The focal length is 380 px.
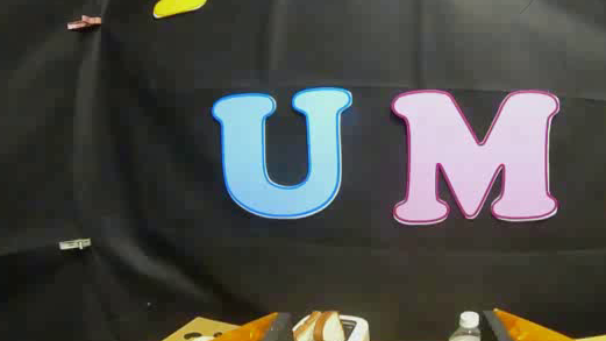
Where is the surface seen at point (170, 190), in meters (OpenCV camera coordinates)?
(-0.355, 0.059, 0.972)

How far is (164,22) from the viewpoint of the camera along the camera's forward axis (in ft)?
3.104

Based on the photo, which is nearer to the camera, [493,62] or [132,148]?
[493,62]

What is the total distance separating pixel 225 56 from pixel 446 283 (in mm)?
798

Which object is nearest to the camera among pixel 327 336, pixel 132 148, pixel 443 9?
pixel 327 336

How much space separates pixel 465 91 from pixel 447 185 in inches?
9.07

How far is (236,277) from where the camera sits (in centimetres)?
93.9

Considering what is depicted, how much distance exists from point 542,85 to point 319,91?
1.580ft

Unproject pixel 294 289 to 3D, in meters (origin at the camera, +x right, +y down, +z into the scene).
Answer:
(-0.030, 0.327, 0.887)

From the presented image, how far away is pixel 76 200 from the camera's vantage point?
3.400 feet

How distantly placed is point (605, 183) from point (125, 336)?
1.440 meters

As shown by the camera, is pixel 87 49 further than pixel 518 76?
Yes

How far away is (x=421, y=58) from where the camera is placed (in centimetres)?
73.8

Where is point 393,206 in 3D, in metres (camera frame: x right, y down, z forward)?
(0.190, 0.088, 0.788)

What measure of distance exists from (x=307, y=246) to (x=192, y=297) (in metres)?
0.417

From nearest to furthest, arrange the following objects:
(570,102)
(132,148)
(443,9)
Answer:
1. (570,102)
2. (443,9)
3. (132,148)

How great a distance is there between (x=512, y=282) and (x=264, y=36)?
2.821 ft

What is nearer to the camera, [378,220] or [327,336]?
[327,336]

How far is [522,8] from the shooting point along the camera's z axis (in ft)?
2.140

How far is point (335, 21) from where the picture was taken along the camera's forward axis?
792 mm

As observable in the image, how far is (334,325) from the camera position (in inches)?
22.57

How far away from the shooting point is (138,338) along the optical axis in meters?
1.052

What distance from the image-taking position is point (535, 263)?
0.694m
